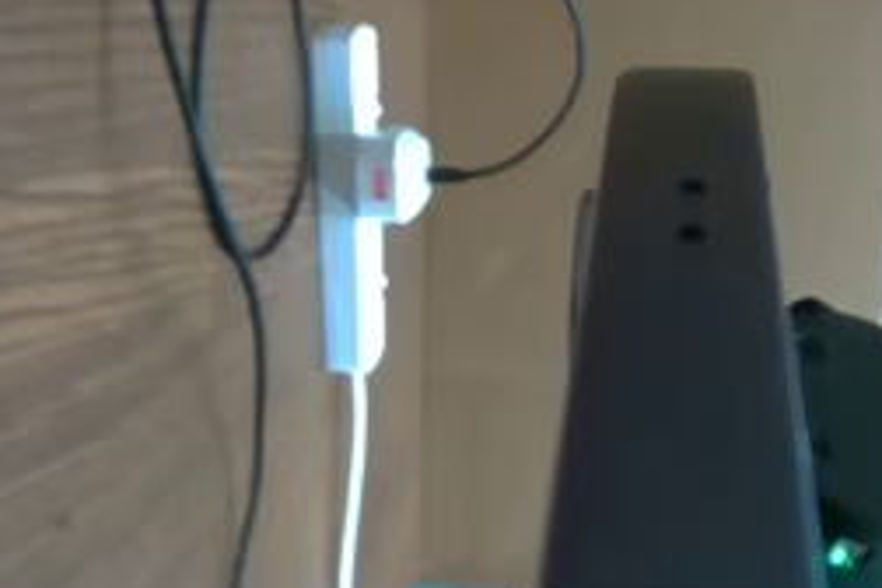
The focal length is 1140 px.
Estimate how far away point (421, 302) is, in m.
1.027
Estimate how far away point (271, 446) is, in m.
0.594
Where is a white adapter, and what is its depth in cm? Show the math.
Position in the image: (372, 159)
Edges: (365, 24), (383, 353)
Span in pixels = sqrt((383 - 365)**2 + (353 - 24)**2) = 329 px
True span ~ 20.1 cm
Depth = focal length * true span / span in pixels = 1140 * 20.1 / 329 = 69.6 cm
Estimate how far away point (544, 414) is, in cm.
105.6
